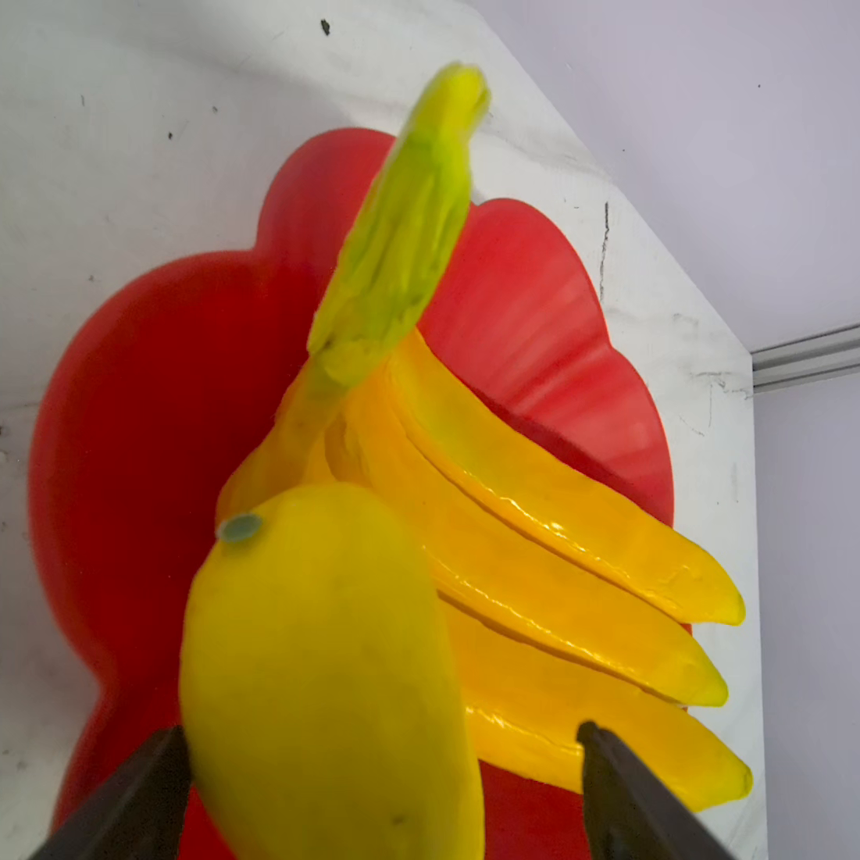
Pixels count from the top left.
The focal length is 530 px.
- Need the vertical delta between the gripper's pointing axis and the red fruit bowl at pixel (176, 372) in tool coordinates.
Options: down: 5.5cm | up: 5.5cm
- up: 5.5cm
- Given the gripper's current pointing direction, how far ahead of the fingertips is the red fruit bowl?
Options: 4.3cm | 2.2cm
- 4.3cm
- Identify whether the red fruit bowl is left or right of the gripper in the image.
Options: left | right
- left
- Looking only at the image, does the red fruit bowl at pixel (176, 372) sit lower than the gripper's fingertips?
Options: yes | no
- no
